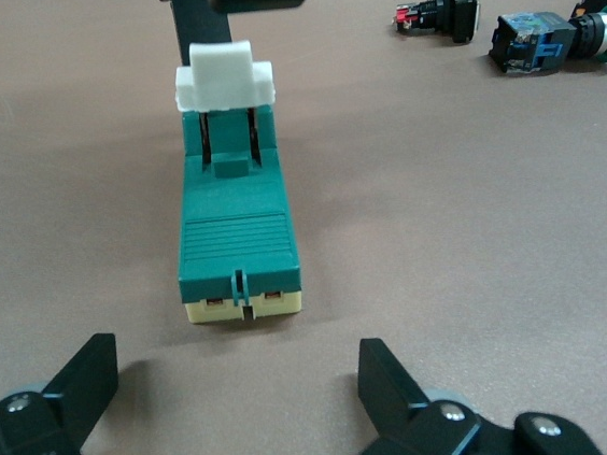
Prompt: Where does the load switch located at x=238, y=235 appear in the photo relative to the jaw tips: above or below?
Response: The load switch located at x=238, y=235 appears above the jaw tips in the photo.

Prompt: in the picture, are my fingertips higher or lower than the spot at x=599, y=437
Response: In the picture, the fingertips appear higher than the spot at x=599, y=437.

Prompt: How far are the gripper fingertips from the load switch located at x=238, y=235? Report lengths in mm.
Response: The load switch located at x=238, y=235 is 50 mm away.

